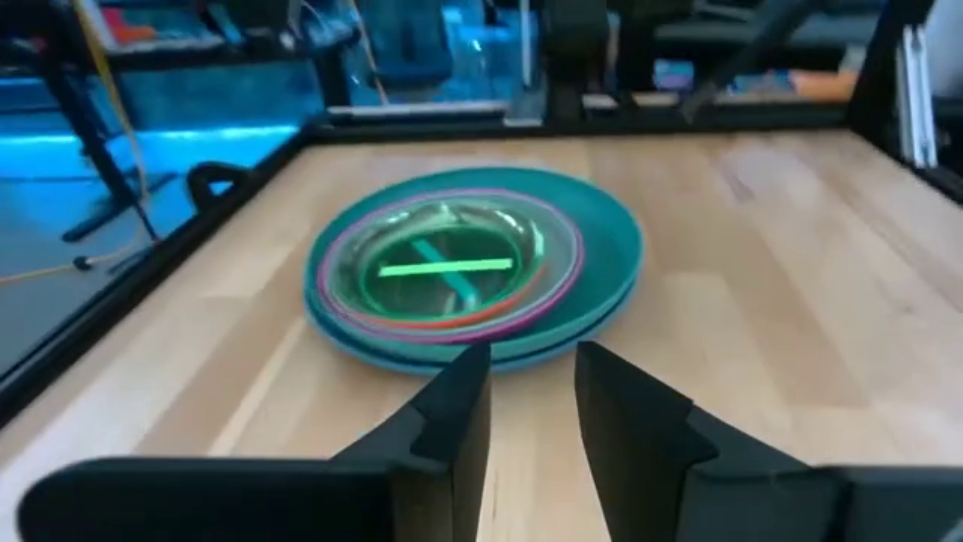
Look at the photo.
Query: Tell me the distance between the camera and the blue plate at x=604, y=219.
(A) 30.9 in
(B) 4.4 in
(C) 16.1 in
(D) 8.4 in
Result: C
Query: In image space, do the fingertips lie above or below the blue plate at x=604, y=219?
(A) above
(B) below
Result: B
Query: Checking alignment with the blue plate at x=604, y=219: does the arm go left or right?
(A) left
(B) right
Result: B
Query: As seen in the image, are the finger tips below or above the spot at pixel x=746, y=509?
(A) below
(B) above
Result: B
